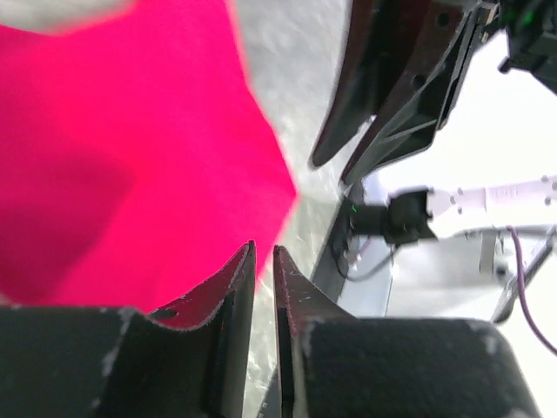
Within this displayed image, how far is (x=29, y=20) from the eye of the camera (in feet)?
0.526

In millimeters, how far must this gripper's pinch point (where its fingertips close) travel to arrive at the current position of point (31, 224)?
112

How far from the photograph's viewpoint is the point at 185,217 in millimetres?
249

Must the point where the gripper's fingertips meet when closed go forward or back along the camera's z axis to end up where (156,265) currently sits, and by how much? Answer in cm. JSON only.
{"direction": "forward", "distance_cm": 7.4}

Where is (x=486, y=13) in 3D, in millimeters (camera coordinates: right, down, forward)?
(115, -109, 186)

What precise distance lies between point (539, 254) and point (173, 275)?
84.3 centimetres

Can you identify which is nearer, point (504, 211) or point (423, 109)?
point (423, 109)

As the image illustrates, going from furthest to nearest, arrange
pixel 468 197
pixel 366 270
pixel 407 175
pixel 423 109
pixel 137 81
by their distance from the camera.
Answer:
pixel 407 175 → pixel 366 270 → pixel 468 197 → pixel 423 109 → pixel 137 81

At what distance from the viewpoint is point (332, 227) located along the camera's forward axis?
56.0cm

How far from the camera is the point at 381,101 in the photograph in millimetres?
261

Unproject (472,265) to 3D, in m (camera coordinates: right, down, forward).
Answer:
(0.623, 0.172, 1.080)

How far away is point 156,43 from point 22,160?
11.6 centimetres

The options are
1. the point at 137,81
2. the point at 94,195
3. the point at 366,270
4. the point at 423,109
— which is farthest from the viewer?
the point at 366,270

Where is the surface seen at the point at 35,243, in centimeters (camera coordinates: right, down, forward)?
(-11.6, 1.5, 16.2)

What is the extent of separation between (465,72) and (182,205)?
217 millimetres

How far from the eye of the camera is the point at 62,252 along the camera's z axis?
0.173m

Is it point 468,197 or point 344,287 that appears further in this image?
point 344,287

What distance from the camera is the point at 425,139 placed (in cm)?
24.9

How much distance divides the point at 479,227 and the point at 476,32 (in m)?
0.360

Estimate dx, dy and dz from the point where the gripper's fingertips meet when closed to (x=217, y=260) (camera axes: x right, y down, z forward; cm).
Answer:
(-4.3, 2.3, 13.1)

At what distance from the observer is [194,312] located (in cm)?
7.6

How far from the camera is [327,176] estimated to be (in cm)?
53.4

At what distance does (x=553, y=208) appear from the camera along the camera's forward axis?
0.419m

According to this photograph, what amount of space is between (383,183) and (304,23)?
541 mm

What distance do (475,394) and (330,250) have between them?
0.525 meters

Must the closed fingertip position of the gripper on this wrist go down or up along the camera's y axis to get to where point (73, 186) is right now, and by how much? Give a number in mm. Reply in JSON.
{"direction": "up", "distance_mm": 30}

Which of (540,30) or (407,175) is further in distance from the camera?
(407,175)
